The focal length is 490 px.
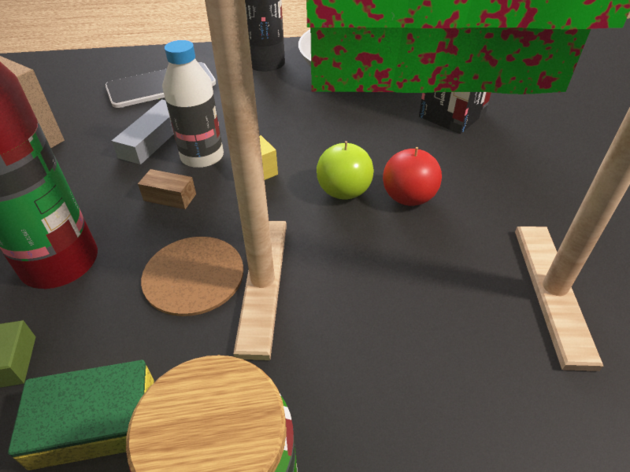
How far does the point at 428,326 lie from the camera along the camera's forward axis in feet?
1.434

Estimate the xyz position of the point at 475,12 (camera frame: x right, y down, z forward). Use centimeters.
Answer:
(8.7, -12.1, 26.8)

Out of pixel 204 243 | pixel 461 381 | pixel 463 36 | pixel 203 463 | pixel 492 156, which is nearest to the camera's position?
pixel 203 463

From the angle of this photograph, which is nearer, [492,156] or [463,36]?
[463,36]

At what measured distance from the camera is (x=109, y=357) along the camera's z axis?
41.9 cm

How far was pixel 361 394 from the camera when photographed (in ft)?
1.289

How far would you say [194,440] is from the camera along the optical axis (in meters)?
0.239

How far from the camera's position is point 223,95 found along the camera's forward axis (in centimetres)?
31.9

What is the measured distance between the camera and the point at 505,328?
435 mm

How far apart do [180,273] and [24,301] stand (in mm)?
144

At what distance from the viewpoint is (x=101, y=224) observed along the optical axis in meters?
0.534

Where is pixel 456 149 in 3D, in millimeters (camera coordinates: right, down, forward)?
(178, -110, 623)

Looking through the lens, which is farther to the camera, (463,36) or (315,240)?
(315,240)

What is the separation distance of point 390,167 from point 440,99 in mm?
173

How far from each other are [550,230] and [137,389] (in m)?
0.425

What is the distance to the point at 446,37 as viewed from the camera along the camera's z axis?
0.311 metres

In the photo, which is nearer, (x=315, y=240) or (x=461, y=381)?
(x=461, y=381)

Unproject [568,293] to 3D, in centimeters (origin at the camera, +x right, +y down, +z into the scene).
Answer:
(22.9, 5.2, 44.6)

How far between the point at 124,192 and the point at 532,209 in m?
0.461

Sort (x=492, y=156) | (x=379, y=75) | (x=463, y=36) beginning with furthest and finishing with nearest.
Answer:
(x=492, y=156), (x=379, y=75), (x=463, y=36)

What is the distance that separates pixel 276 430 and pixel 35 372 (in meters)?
0.272

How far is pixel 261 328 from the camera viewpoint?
424 millimetres

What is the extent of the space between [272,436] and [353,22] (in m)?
0.223
